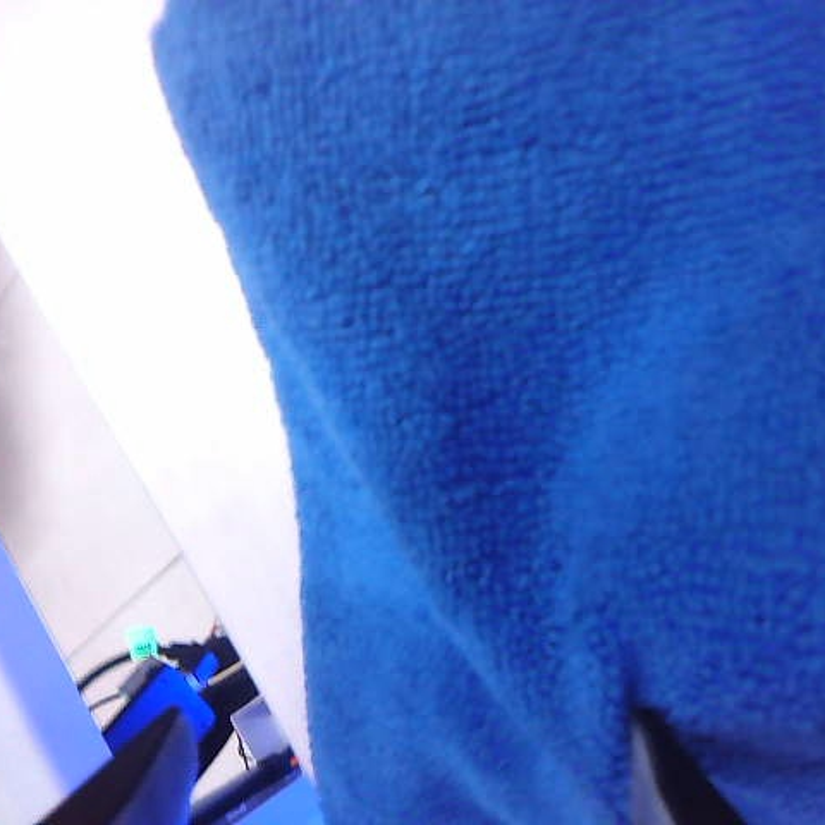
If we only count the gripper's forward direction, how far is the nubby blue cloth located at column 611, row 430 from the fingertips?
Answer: ~0.038 metres.
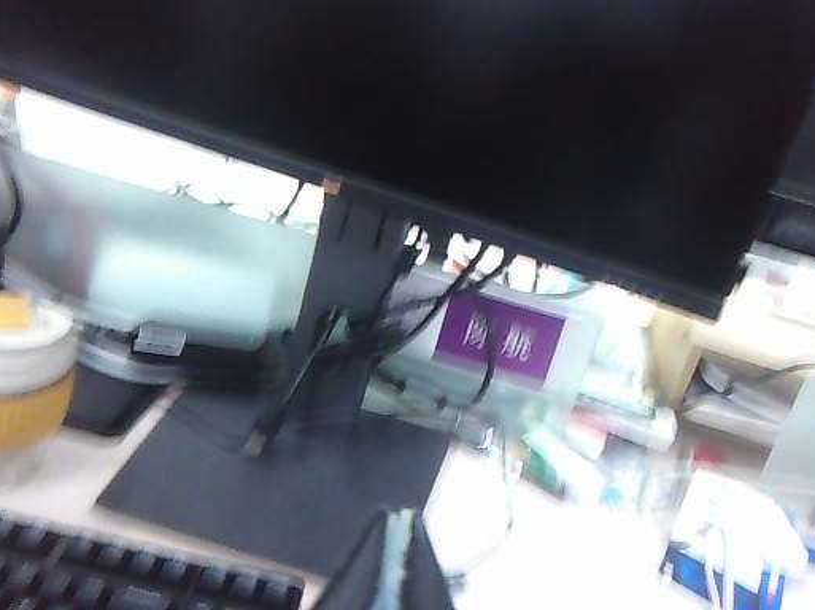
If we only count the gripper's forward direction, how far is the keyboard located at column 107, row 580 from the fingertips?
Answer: ~0.208 metres.
